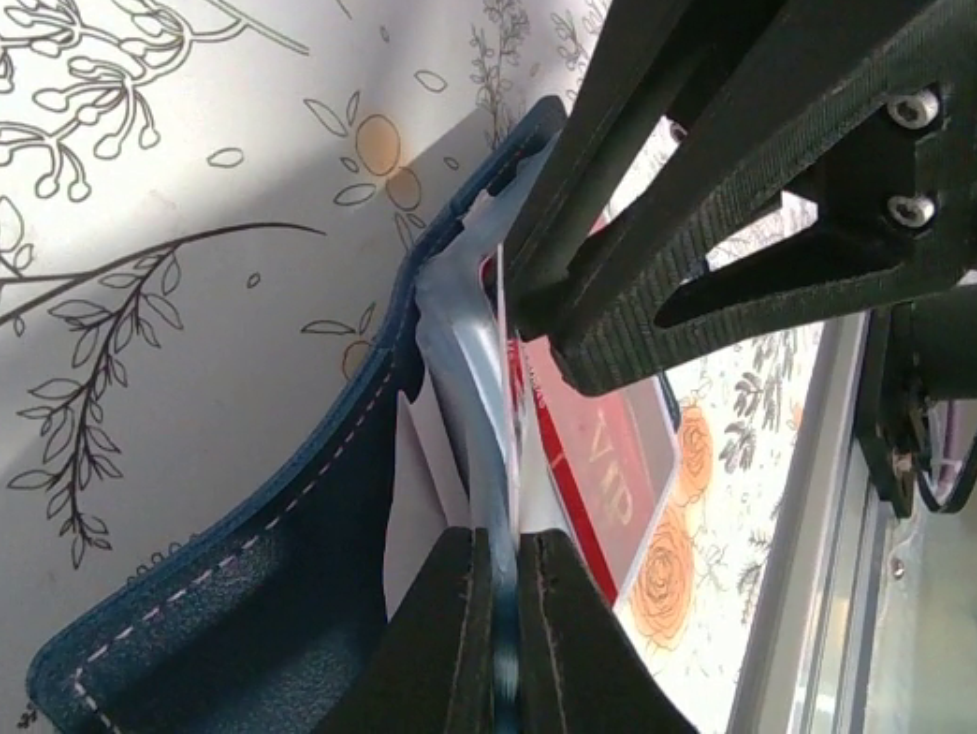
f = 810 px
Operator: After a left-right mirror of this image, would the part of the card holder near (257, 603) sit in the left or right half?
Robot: right
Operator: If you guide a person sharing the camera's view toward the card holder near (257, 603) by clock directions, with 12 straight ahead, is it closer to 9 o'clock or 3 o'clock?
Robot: 9 o'clock
